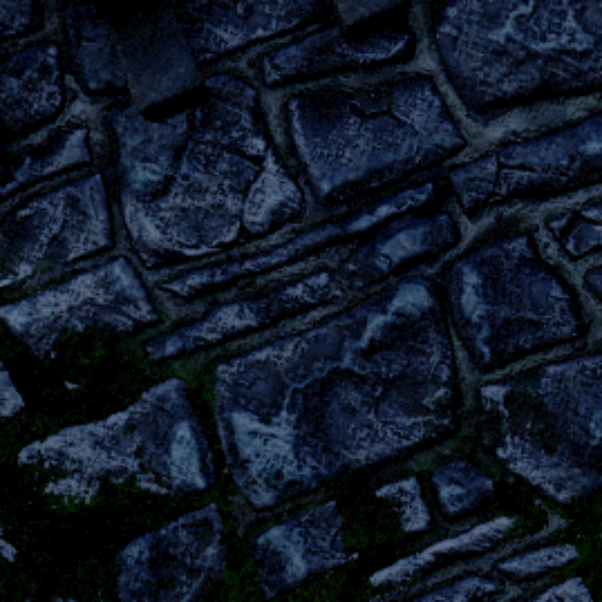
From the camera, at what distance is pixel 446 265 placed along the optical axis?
343 cm

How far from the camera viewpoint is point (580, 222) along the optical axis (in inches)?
134

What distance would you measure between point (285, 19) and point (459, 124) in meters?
0.96

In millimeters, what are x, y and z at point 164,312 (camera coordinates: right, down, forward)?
(-642, 52, 3474)

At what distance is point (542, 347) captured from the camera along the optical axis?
3442 mm

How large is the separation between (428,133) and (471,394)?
1286mm

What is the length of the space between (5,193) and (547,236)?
8.49 feet

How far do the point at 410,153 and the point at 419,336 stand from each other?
88cm

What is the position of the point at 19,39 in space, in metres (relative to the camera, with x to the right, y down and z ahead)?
(-1.30, -1.22, 3.43)

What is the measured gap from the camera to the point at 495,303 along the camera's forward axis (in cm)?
344

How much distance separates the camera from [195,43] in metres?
3.41

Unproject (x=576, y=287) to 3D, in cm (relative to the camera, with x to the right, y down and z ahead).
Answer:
(135, -7, 342)

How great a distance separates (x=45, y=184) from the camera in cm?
345

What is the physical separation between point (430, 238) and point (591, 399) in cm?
113

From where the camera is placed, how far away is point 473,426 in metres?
3.47

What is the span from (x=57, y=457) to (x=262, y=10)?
2.34 metres

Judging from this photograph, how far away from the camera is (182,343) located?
3.48 metres

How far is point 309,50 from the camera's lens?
3397mm
